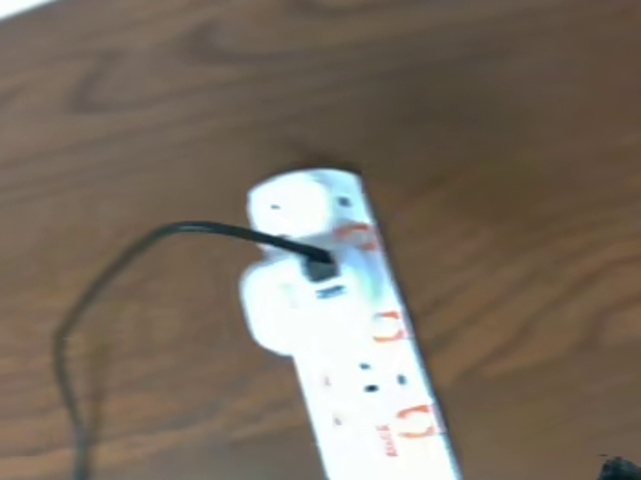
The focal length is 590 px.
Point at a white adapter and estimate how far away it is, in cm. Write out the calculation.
Pixel: (329, 318)
Opposite edges: (312, 425), (429, 384)
Size in the image = √((429 - 312)² + (425 - 384)²) = 124 px
Physical size ≈ 6.9 cm
Depth = focal length × physical size / size in the image = 590 × 6.9 / 124 = 32.8 cm
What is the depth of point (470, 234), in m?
0.363
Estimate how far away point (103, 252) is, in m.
0.402
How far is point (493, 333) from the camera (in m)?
0.349
